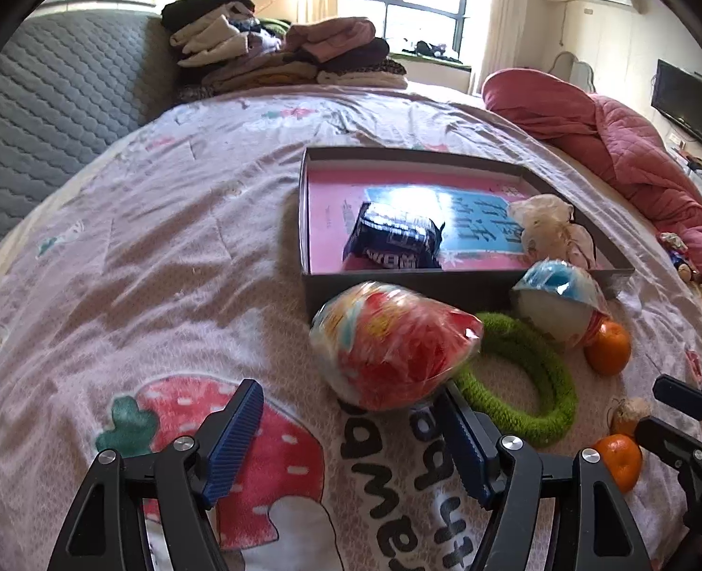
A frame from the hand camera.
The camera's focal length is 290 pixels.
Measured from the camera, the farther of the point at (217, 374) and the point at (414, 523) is the point at (217, 374).
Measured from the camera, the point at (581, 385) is 132 millimeters away.
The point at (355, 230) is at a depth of 182 millimeters.
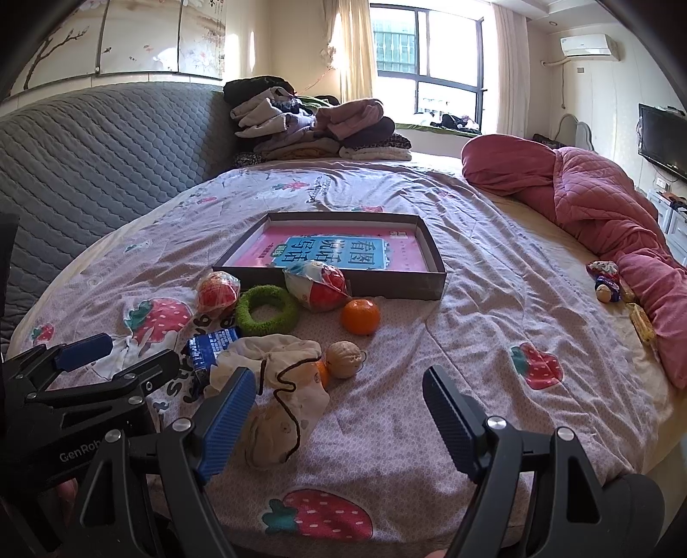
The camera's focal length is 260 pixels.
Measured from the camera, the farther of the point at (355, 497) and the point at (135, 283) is the point at (135, 283).
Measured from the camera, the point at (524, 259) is 388 millimeters away.
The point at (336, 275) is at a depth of 272 millimeters.
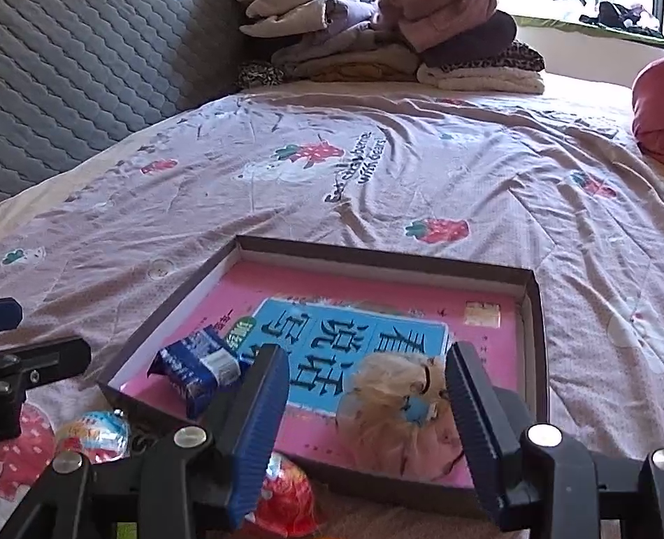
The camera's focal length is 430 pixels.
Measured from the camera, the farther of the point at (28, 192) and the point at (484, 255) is the point at (28, 192).
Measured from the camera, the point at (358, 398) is 253 millimeters away.
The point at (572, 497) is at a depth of 57 millimeters.
